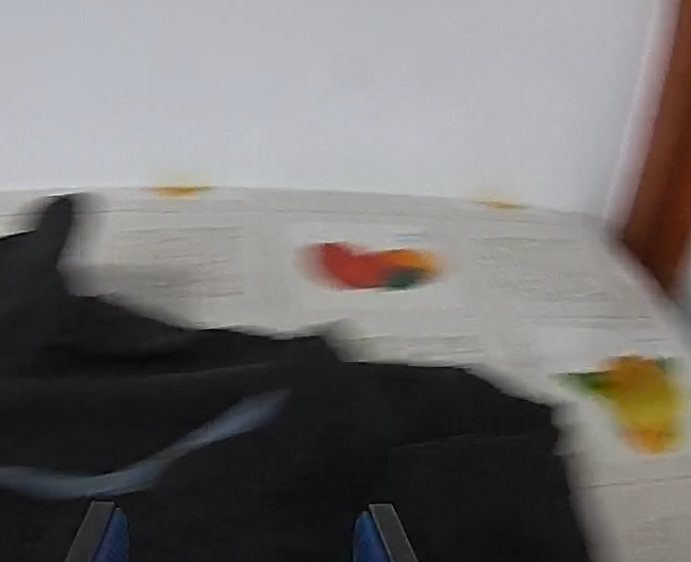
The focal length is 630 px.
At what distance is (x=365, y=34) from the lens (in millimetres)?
400

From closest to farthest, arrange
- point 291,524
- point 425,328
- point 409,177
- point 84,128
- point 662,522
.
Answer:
point 291,524
point 662,522
point 425,328
point 84,128
point 409,177

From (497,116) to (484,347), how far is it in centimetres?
20.5

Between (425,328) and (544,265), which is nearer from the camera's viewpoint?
(425,328)

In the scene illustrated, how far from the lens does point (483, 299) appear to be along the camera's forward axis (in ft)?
1.205

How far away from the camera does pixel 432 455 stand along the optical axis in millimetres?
249

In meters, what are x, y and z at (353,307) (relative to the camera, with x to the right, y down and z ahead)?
(0.004, 0.014, 0.341)

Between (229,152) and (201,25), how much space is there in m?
0.094

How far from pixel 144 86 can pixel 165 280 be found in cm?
14.4

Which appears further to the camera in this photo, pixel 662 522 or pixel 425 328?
pixel 425 328

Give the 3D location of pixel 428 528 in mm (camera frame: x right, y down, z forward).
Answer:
(33, 91, 221)

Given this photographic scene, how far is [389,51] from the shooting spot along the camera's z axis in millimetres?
411

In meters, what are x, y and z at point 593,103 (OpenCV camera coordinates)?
(0.198, -0.142, 0.457)

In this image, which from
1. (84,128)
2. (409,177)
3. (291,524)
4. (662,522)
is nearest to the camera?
(291,524)

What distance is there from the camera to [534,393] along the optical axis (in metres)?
0.306

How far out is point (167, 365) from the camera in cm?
26.8

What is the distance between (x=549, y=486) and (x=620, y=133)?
336mm

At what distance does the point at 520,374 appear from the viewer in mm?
316

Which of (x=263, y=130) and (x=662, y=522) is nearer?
(x=662, y=522)

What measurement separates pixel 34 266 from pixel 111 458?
5.13 inches

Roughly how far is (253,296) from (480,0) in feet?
0.842

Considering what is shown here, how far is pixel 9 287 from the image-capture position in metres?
0.291

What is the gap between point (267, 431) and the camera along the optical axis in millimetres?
238
